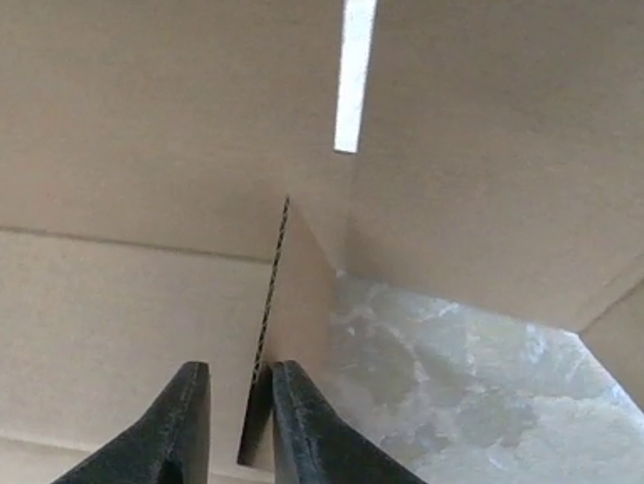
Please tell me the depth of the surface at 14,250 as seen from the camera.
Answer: That's 19.9 centimeters.
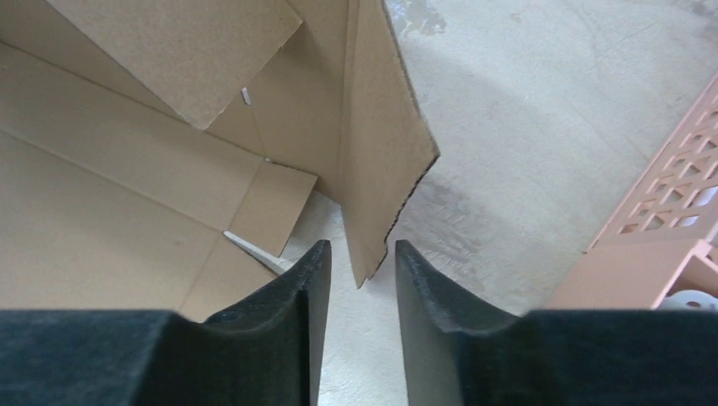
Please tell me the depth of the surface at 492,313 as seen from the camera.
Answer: That's 7.5 centimeters.
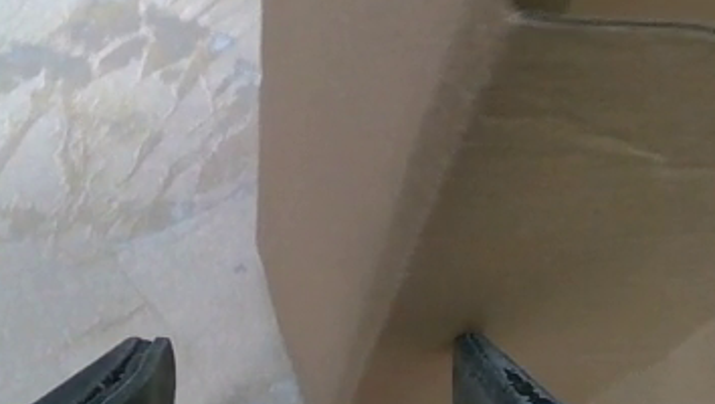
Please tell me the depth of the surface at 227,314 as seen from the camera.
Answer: That's 24.6 centimeters.
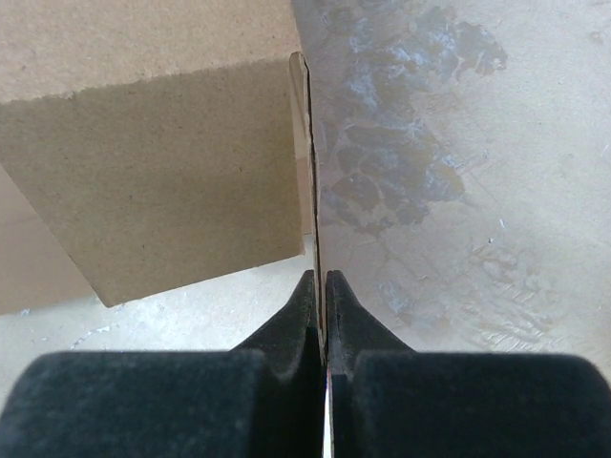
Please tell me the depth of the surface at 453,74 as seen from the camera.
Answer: That's 25.2 centimeters.
